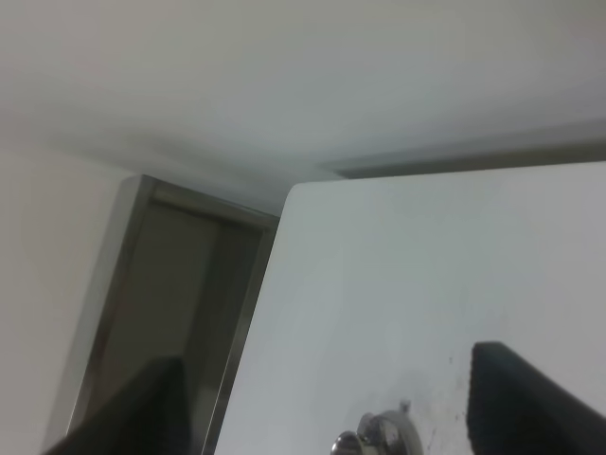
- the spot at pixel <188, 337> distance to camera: 2154 millimeters
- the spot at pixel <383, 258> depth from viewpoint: 580 millimeters
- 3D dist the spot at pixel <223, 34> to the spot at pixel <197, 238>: 1641 millimeters
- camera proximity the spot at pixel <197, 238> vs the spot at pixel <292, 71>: The spot at pixel <292, 71>
